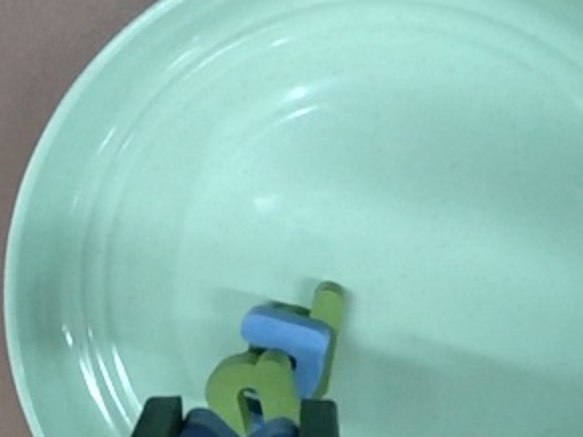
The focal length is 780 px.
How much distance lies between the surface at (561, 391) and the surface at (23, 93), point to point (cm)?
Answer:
17.6
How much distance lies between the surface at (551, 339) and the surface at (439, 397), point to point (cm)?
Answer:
3.5
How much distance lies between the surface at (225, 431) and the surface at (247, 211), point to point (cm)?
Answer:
7.8
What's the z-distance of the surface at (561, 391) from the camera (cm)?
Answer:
21.7
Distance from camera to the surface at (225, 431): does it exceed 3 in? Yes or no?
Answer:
yes
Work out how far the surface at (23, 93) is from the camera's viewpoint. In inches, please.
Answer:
8.9
